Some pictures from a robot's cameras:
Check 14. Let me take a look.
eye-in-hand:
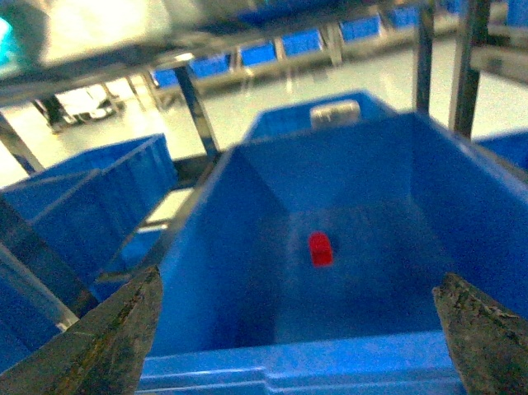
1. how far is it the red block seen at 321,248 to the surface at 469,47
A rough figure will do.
68 cm
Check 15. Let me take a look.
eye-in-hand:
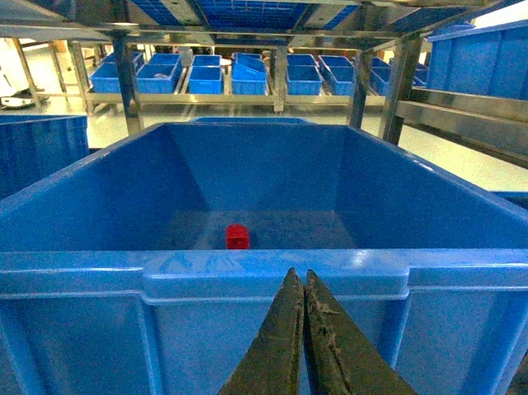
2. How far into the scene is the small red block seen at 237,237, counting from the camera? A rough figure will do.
47 cm
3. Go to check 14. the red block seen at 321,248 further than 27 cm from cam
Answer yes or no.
yes
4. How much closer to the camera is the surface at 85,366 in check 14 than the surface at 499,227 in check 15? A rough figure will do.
17 cm
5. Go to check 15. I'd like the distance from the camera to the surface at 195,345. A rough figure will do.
18 cm
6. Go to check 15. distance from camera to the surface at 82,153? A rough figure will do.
95 cm
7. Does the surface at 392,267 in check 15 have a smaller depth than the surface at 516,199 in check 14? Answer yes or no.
yes
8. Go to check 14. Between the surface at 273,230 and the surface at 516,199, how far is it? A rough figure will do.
41 cm
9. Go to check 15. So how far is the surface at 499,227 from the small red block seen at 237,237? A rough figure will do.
32 cm
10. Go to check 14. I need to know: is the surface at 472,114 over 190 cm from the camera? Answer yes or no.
no
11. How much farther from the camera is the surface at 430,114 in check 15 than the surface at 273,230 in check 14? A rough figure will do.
15 cm
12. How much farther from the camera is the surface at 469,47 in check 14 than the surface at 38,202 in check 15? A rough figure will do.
57 cm
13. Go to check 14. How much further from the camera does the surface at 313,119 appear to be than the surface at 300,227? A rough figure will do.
25 cm
